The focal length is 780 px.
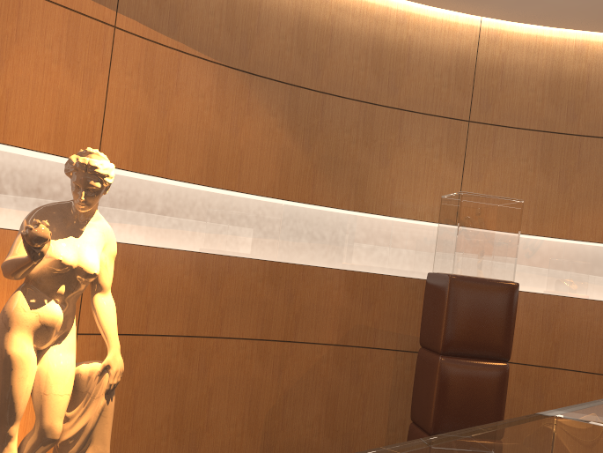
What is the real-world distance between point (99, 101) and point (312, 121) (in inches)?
58.2

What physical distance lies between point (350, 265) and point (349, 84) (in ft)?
4.02

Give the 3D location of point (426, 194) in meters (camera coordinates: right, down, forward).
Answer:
(0.88, -0.23, 5.46)

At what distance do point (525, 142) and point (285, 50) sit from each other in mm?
1827

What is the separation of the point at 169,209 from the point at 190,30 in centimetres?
106

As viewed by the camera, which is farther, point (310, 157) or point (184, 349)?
point (310, 157)

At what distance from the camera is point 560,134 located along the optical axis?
5.52 m

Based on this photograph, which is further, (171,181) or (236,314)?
(236,314)

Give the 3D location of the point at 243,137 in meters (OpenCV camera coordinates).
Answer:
(-0.36, -0.56, 4.95)

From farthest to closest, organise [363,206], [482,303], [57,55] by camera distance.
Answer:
[363,206]
[482,303]
[57,55]

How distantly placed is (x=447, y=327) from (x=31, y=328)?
7.74ft

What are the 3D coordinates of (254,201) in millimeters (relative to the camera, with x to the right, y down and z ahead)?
(-295, -158, 5009)

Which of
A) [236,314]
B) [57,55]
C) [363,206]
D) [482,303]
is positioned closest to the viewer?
[57,55]

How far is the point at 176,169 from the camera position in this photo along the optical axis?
4.66 metres

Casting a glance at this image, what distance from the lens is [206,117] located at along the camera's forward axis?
4785 mm

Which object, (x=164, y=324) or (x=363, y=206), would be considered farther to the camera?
(x=363, y=206)

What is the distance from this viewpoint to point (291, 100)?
5.13m

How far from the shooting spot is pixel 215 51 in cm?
481

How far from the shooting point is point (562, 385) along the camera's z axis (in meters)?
5.40

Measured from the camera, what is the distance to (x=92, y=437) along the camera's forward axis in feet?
11.5

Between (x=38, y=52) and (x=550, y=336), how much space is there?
148 inches

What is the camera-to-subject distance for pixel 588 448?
1.17 meters

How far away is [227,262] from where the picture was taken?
491cm
